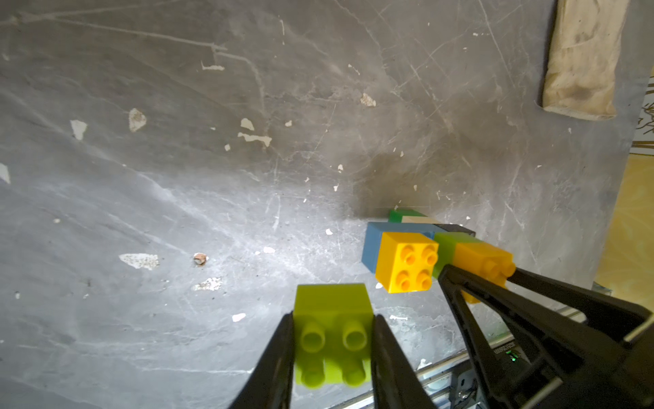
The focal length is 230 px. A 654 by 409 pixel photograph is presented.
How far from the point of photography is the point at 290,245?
198mm

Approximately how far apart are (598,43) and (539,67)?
8.5cm

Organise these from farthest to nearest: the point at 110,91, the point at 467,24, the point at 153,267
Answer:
1. the point at 467,24
2. the point at 153,267
3. the point at 110,91

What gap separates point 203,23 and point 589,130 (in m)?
0.48

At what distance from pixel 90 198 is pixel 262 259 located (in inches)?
4.58

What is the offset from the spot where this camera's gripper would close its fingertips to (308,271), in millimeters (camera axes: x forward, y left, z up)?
(113, 19, -10)

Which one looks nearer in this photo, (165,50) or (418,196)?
(165,50)

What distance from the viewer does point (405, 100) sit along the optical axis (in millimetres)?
209

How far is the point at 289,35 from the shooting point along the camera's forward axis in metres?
0.17

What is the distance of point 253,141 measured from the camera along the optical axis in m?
0.17

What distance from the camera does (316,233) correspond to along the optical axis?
204mm

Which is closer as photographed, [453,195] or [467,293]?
[467,293]

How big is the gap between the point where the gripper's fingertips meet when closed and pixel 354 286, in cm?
2.0

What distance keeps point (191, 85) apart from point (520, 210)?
388 mm

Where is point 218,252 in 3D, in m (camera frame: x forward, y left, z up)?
(0.178, 0.086, -0.037)

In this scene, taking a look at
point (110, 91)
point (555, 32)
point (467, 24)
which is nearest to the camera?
point (110, 91)

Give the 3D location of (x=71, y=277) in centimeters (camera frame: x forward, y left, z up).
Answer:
(14.9, 16.8, -4.7)

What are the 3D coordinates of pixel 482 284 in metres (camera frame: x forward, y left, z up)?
(0.147, -0.099, -0.051)

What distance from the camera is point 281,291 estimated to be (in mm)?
203

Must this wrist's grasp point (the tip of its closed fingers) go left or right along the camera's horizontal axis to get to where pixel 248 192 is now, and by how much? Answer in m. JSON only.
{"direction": "left", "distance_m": 0.062}

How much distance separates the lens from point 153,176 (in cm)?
15.3

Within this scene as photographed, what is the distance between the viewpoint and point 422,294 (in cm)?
26.7

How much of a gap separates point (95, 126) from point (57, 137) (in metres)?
0.02

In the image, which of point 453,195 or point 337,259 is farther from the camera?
point 453,195

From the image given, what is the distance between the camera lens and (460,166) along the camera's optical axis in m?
0.25

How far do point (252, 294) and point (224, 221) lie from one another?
6.5cm

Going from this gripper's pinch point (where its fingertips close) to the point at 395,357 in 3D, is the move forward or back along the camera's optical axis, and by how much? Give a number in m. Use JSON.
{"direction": "back", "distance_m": 0.025}
